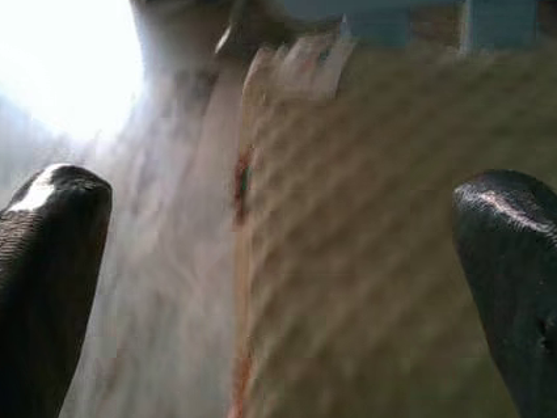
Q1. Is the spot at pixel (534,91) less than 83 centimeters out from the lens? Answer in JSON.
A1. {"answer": true}

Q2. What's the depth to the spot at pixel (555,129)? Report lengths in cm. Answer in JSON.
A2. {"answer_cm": 33.6}

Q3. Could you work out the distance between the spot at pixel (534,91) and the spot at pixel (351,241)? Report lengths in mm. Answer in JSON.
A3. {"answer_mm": 170}

